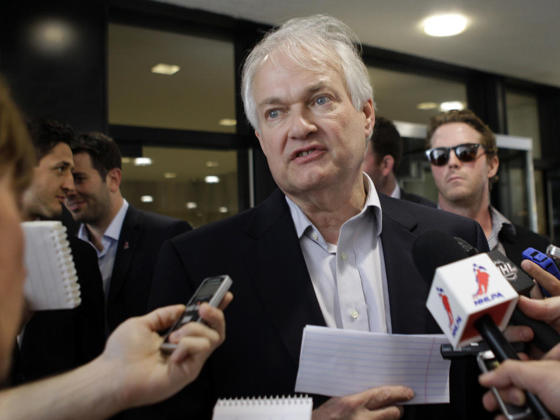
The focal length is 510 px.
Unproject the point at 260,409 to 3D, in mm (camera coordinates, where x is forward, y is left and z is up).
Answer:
(965, 37, -381)

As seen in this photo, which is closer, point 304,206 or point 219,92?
point 304,206

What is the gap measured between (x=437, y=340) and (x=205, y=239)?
2.29 feet

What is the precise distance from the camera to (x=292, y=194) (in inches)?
60.6

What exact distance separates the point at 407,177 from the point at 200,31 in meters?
2.22

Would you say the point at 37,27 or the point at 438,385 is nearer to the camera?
the point at 438,385

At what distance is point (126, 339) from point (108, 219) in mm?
2387

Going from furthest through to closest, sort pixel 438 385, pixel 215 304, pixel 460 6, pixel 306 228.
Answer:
1. pixel 460 6
2. pixel 306 228
3. pixel 438 385
4. pixel 215 304

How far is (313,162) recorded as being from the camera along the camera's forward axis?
4.90 ft

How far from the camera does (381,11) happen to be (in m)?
3.88

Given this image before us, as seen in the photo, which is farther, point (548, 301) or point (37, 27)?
point (37, 27)

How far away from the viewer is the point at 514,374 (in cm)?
76

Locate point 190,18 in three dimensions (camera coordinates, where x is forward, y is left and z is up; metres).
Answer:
(3.85, 0.68, 1.46)

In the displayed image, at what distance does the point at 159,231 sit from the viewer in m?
3.13

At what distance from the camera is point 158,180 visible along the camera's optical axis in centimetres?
377

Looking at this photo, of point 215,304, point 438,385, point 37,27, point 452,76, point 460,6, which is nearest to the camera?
point 215,304

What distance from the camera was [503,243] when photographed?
2.48 metres

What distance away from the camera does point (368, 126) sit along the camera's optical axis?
1.76m

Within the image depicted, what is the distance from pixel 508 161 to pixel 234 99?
3.12 metres

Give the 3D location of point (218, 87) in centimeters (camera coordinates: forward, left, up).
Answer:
(409, 50, 99)

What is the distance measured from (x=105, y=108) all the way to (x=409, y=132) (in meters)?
2.60

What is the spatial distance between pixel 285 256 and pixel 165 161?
254cm

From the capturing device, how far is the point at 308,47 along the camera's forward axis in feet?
5.08
